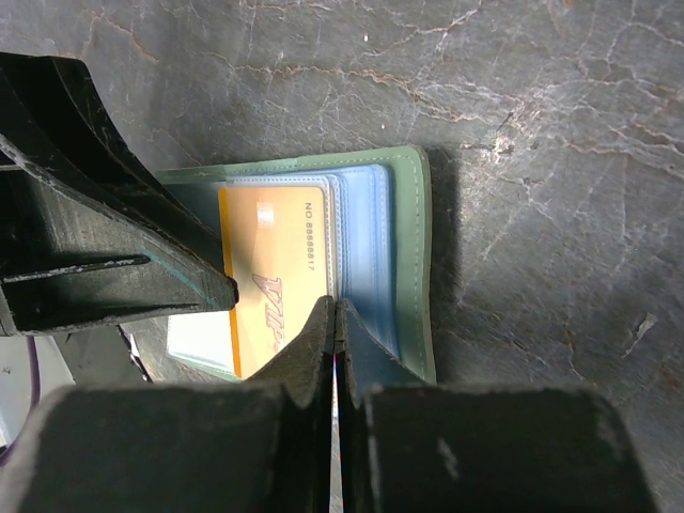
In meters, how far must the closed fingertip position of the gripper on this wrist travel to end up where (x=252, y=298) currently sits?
0.040

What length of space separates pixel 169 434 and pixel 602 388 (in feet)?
0.377

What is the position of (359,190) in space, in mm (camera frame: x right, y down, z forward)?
(6, -22, 137)

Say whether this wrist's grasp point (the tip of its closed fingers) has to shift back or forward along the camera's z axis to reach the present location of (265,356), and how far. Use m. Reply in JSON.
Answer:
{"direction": "forward", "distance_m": 0.024}

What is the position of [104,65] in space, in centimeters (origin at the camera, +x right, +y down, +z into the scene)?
(-14.3, -11.6, 25.1)

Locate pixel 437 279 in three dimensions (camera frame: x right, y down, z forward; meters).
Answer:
(0.031, 0.007, 0.134)

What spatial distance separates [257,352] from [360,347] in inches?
3.53

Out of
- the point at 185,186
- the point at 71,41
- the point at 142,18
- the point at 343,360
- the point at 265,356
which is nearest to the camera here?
the point at 343,360

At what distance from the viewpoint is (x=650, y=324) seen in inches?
3.95

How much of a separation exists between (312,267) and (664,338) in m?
0.104

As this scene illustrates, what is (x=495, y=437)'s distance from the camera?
0.032 meters

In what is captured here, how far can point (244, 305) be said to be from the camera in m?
0.175

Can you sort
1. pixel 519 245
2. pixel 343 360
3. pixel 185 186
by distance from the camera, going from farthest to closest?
1. pixel 185 186
2. pixel 519 245
3. pixel 343 360

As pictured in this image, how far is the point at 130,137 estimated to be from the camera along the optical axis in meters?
0.244

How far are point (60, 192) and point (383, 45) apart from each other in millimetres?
118

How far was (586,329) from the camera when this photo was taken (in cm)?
10.9

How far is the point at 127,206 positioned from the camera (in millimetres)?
156

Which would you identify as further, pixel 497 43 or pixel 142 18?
pixel 142 18

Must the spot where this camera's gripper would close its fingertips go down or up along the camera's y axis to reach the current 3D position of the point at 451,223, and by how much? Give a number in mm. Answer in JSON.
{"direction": "up", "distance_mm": 28}

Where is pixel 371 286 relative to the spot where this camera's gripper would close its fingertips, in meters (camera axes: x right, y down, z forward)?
(0.013, -0.008, -0.009)

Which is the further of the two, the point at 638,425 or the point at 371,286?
the point at 371,286

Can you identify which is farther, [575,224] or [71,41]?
[71,41]

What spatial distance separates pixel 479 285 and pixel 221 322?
115 mm

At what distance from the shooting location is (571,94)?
4.04 inches

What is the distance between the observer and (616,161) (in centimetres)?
9.9

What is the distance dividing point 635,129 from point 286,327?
12.6 centimetres

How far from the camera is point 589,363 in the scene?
11.0 centimetres
